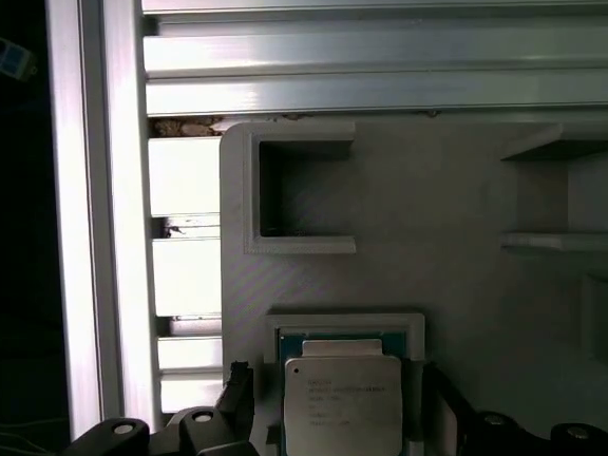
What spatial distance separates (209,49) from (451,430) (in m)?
0.158

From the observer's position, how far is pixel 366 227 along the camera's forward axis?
0.161 metres

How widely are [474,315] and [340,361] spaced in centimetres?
5.7

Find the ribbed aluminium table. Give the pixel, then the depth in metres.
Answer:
(92,239), 0.168 metres

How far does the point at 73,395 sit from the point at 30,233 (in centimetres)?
98.9

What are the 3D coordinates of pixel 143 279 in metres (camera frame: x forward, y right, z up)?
(0.168, -0.064, -0.021)

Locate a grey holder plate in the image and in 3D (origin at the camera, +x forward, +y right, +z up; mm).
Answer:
[451, 187], at (160, 57, 16)

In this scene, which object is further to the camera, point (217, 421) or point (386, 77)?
point (386, 77)

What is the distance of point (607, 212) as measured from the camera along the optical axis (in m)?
0.139

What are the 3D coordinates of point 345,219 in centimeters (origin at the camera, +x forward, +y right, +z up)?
(16.1, 1.6, 0.3)

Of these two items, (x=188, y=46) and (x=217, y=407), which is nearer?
(x=217, y=407)

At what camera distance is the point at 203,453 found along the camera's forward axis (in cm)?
8.6

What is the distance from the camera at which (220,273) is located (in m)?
0.167

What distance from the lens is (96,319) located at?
0.552 ft

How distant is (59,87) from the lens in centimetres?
16.6

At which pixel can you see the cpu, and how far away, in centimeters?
(343,398), 14.6 centimeters

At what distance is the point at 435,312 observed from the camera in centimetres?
16.0

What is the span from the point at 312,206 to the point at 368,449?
0.299ft

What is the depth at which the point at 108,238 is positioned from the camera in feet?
0.555

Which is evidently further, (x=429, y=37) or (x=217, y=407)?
(x=429, y=37)
